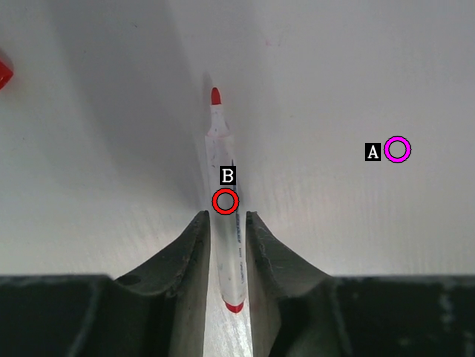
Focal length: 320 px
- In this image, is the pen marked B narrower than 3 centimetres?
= yes
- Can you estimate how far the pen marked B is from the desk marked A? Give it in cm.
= 8.8
